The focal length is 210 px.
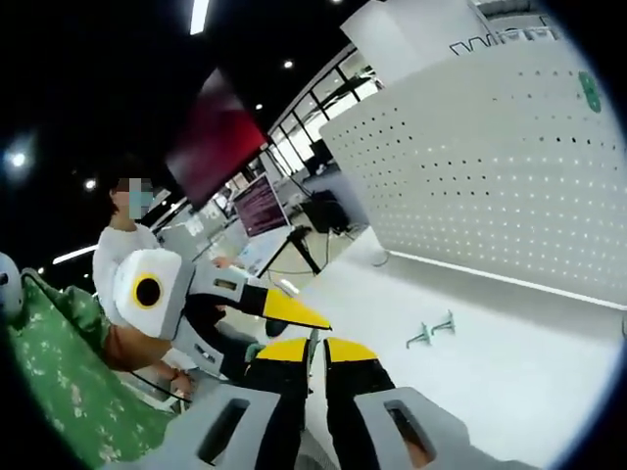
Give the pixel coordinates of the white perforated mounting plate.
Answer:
(490,176)

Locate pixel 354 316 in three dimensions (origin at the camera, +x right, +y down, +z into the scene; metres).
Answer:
(0.083, 0.165, 0.434)

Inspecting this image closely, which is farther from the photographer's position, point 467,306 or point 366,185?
point 366,185

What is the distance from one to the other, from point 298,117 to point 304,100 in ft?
1.813

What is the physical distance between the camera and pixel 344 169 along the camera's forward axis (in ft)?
1.520

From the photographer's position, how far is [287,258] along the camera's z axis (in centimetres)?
303.3

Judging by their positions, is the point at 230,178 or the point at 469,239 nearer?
the point at 469,239

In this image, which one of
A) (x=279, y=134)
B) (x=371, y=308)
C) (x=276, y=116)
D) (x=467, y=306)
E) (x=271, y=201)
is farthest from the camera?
(x=279, y=134)

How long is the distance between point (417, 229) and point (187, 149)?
2.875ft

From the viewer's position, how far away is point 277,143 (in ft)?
18.323

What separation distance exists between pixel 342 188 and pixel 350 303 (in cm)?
206.3

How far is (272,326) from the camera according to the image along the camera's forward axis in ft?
1.691

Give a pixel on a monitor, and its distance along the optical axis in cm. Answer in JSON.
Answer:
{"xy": [260, 206], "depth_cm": 84.6}

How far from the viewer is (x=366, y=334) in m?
0.375

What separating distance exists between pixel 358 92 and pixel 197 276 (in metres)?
4.045

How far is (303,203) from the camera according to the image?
9.004 ft

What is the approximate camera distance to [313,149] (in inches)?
107.80

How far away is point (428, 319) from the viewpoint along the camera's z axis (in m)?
0.320

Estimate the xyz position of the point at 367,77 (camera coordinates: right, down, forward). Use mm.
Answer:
(865, -2791, 2611)

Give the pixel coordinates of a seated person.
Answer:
(120, 257)
